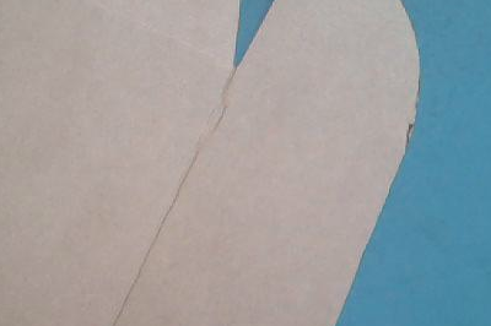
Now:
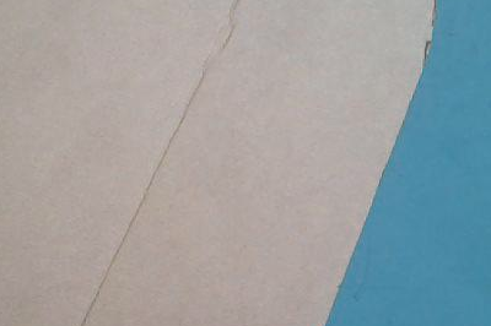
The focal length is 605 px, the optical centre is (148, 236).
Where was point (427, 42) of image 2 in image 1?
[410, 124]
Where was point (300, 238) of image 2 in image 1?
[284, 314]
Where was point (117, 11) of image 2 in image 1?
[115, 91]
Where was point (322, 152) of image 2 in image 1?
[306, 231]
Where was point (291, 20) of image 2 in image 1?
[280, 100]
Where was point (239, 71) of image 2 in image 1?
[230, 151]
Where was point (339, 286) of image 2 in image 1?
out of view
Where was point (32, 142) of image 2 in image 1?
[35, 220]
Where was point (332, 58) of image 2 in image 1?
[317, 138]
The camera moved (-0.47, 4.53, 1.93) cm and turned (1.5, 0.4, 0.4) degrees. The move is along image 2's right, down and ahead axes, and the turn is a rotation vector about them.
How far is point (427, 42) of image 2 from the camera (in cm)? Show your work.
In image 1: (410, 124)
Lens distortion: small
With the camera's turn undone = (410, 124) rotated by (-1.5, -0.4, -0.4) degrees = (403, 139)
Parallax in y = 139 - 42 = 97 px
Pixels from centre = 139 - 236 = -97 px
Depth = (focal length · move down - pixels from centre · move ahead) / parallax = (605 · 4.53 - (-97) · 1.93) / 97 = (2740.65 - (-187.21)) / 97 = 2927.86 / 97 = 30.2 cm
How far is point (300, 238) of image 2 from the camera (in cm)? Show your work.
In image 1: (284, 314)
Lens distortion: small
With the camera's turn undone = (284, 314) rotated by (-1.5, -0.4, -0.4) degrees = (281, 329)
Parallax in y = 329 - 238 = 91 px
Pixels from centre = 329 - 236 = 93 px
Depth = (focal length · move down - pixels from centre · move ahead) / parallax = (605 · 4.53 - 93 · 1.93) / 91 = (2740.65 - 179.49) / 91 = 2561.16 / 91 = 28.1 cm
